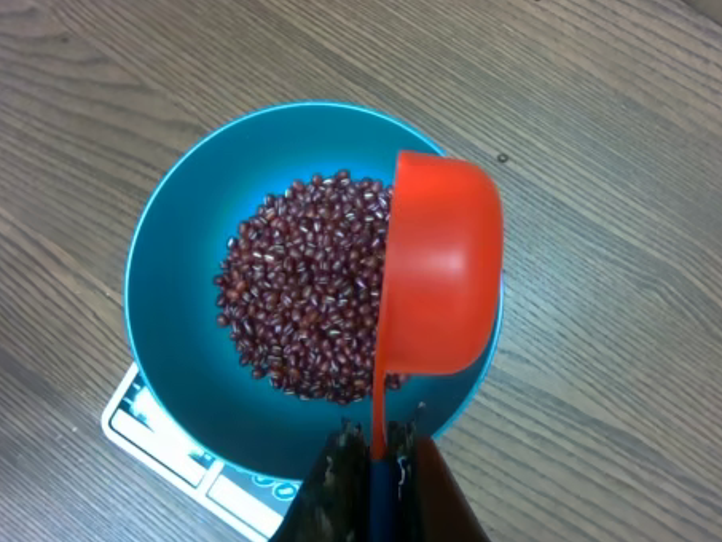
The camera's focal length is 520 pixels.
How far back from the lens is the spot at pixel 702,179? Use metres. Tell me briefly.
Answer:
In camera coordinates, the spot at pixel 702,179 has a depth of 0.311 metres.
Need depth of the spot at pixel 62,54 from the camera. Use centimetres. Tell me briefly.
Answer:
In camera coordinates, the spot at pixel 62,54 has a depth of 35.6 centimetres.
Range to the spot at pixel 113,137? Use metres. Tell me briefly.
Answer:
From where the picture was taken, the spot at pixel 113,137 is about 0.348 metres away.
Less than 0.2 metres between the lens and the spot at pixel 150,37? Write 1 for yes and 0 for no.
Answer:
0
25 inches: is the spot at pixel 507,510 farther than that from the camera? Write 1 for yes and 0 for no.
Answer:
0
